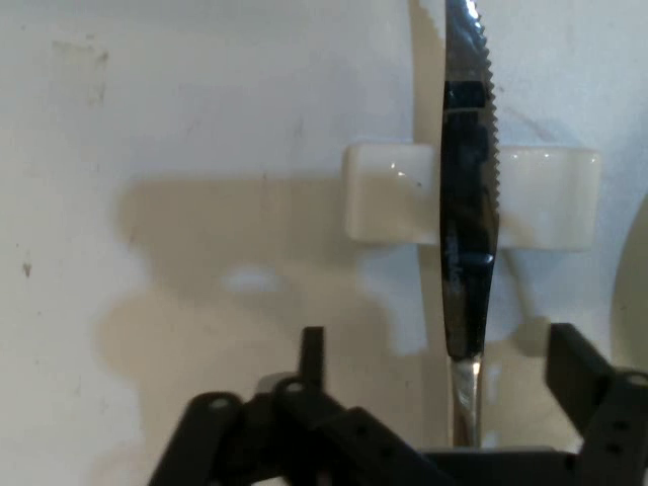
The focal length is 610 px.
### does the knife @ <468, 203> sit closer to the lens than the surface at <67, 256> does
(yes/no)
yes

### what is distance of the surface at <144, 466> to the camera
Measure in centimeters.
22.3 cm

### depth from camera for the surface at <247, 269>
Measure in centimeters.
21.3 cm

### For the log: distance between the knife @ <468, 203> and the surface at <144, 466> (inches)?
5.8 in

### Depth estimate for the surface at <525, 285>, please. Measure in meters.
0.205 m

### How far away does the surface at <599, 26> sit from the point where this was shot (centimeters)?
19.5 cm

